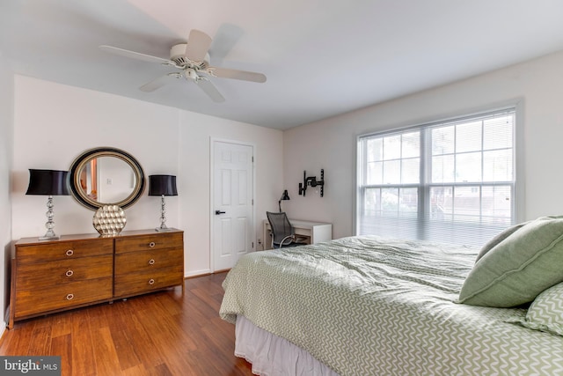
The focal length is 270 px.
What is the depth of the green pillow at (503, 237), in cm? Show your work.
Opposite edges: (475, 262), (527, 222)
Actual span ≈ 34.2 cm
Apparent span = √((527 − 475)² + (262 − 222)²) = 66 px
Depth = focal length × actual span ÷ apparent span = 270 × 34.2 ÷ 66 = 139.9 cm
